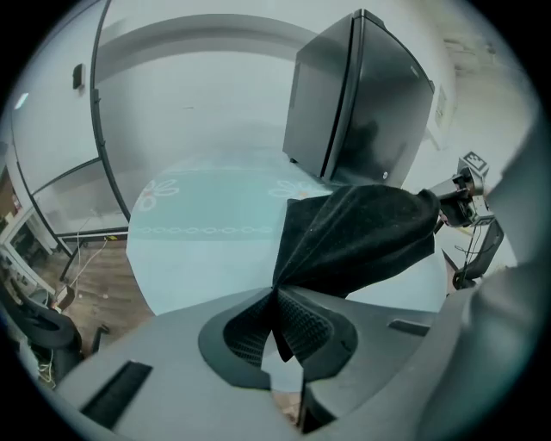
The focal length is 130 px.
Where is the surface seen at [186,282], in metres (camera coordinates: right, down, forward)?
(-0.096, 0.068, 0.118)

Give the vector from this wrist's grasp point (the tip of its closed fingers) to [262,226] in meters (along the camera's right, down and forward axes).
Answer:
(-0.027, -0.043, 0.090)

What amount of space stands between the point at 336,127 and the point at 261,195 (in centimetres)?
24.0

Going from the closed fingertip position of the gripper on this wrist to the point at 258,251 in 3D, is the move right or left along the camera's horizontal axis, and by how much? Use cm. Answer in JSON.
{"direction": "left", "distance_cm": 2.8}

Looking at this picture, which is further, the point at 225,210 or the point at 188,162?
the point at 188,162

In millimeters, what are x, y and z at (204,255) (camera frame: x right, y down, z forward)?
(-87, 44, 148)

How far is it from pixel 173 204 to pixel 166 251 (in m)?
0.12

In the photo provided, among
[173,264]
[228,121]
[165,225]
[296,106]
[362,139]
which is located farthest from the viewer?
[228,121]

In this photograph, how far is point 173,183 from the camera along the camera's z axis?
0.907ft

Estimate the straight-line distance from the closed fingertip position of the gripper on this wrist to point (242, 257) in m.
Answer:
0.07

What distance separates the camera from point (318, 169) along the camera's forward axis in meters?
0.33

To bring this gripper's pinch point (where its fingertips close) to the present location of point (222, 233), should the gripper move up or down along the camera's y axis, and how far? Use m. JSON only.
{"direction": "up", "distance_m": 0.034}

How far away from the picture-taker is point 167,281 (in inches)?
4.47

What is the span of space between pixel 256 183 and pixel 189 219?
0.585ft

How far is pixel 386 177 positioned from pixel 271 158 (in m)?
0.43

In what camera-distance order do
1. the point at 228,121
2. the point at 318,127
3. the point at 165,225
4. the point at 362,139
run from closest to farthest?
1. the point at 165,225
2. the point at 362,139
3. the point at 318,127
4. the point at 228,121

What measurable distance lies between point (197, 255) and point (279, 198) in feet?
0.62

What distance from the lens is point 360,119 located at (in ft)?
0.69

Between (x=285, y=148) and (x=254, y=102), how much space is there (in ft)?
1.21

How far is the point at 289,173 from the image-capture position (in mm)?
397

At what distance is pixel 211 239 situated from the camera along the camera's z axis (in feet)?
0.55

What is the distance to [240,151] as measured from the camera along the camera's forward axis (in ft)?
1.89

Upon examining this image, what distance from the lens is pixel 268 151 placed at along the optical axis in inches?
24.71

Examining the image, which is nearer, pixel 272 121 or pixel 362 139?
pixel 362 139

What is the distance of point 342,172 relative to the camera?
0.29 meters

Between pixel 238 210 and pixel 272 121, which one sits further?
pixel 272 121

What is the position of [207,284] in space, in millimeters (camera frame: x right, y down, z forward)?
(-71, 69, 122)
